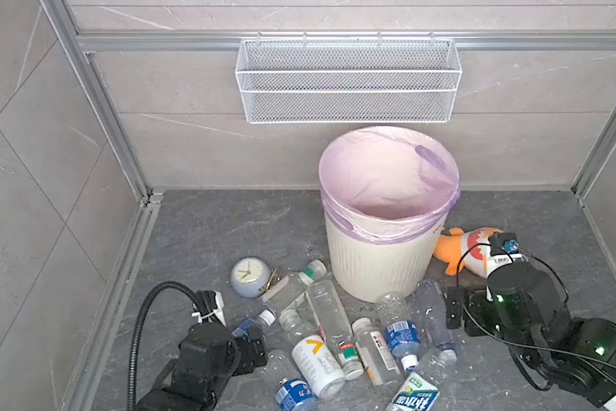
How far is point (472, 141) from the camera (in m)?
1.144
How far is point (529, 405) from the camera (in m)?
0.873
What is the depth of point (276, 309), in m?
0.947
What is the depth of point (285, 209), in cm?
118.7
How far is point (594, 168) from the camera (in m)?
1.194
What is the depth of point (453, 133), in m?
1.128
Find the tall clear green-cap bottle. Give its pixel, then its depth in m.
(323, 298), 1.010 m
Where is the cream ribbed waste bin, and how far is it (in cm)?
(364, 269), 90.9 cm
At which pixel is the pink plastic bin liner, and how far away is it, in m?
(380, 185), 1.015 m
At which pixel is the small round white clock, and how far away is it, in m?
(249, 274), 1.010 m
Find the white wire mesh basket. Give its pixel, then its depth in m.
(421, 89), 0.893 m
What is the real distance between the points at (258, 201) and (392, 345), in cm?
53.5
